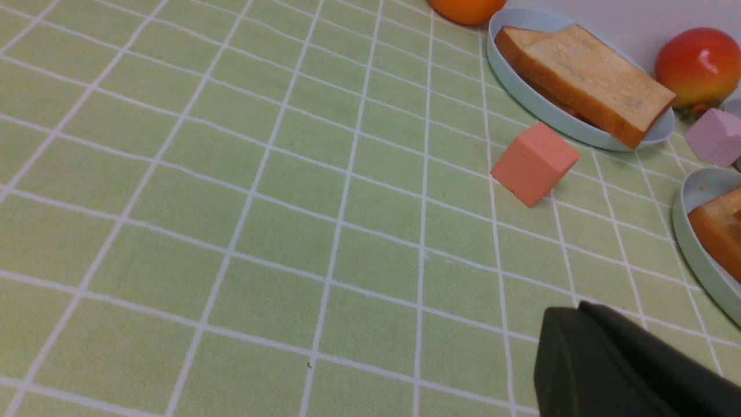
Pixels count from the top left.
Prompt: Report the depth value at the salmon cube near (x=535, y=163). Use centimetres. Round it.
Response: 33 centimetres or so.

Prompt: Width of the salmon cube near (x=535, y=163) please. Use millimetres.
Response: That'd be about 47 millimetres.

